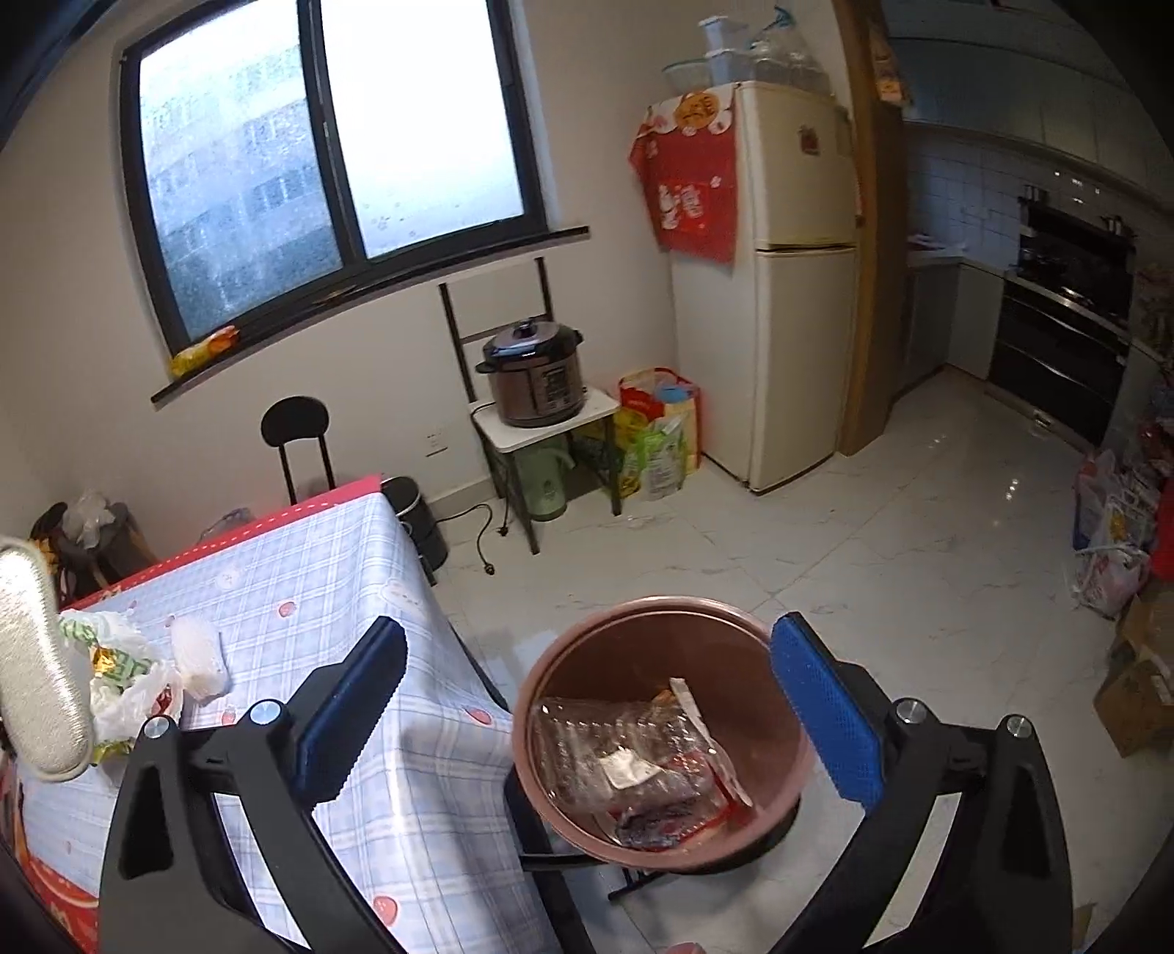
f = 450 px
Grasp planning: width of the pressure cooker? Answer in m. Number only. 0.260
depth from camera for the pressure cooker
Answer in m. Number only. 1.162
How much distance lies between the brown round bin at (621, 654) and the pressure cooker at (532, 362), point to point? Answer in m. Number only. 0.894
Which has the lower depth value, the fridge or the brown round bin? brown round bin
